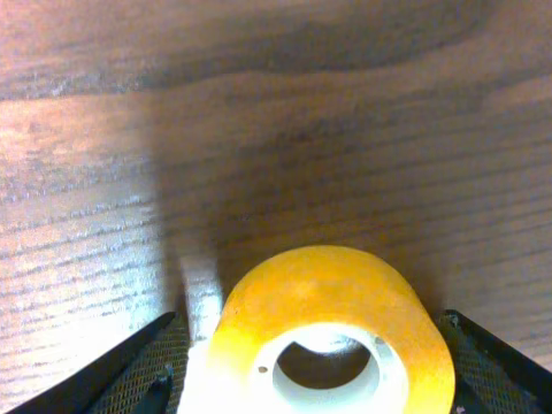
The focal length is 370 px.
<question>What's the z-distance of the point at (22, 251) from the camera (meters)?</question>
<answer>0.099 m</answer>
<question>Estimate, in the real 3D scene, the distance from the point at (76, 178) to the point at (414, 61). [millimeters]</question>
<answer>83 mm</answer>
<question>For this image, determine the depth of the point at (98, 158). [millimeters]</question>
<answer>91 mm</answer>
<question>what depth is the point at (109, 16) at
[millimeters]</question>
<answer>83 mm</answer>
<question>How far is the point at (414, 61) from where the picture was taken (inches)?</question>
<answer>3.2 in</answer>
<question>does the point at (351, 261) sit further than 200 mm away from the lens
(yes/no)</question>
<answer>No</answer>
